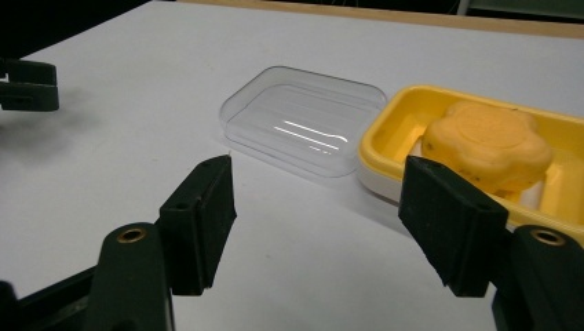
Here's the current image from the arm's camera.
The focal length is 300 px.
### How far is the surface at [365, 283] from where the picture was taken in mm?
163

### I want to know how far the surface at [486, 200] is from the yellow tray at [391, 131]. Answer in mm.
148

### Checking: how far is the surface at [445, 291] from my camera right now in mm?
155

### From where this photo was taken, how far away is the surface at [457, 97] in mm?
208

### Which sits further from the lens, the yellow tray at [391, 131] or the surface at [356, 261]?
yellow tray at [391, 131]

### does the camera sit more than 130 mm from the surface at [340, 231]
Answer yes or no.
yes

### Need to know the nearer one: the surface at [565, 43] or the surface at [486, 200].
surface at [486, 200]

